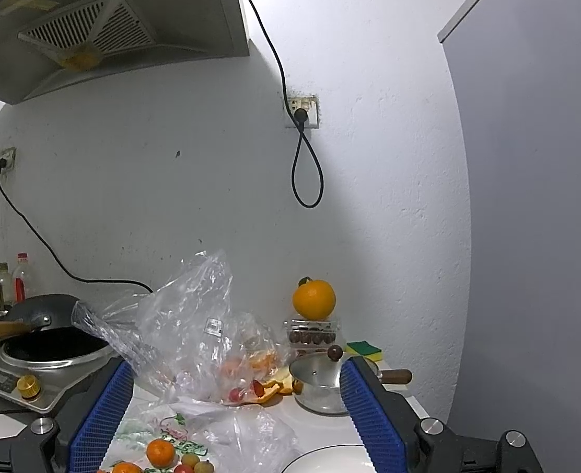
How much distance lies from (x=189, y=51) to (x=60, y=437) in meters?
0.966

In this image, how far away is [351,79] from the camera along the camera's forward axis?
2.721 ft

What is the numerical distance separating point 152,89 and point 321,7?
0.579 m

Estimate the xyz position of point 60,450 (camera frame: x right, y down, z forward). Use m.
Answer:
(-0.056, 0.053, 0.052)

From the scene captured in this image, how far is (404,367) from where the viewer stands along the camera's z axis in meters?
0.830

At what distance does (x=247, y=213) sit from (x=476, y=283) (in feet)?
1.876

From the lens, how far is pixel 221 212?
0.812m

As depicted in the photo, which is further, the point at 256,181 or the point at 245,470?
the point at 256,181

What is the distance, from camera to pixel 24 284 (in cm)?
70.2

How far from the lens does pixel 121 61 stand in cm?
77.9

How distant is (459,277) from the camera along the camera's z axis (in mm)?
838

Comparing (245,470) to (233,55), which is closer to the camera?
(245,470)

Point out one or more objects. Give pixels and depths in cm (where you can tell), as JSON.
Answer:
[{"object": "induction cooker", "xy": [52, 349], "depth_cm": 47.5}, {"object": "flattened clear plastic bag", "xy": [241, 453]}, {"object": "large orange", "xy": [314, 297], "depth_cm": 68.7}, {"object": "small steel pot", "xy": [320, 380]}, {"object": "crumpled bag", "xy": [188, 327], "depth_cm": 52.7}]

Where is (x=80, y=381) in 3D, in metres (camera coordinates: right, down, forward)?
(-0.342, 0.236, 0.412)

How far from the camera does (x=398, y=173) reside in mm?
832

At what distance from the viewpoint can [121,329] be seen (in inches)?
22.84

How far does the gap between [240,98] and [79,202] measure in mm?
552
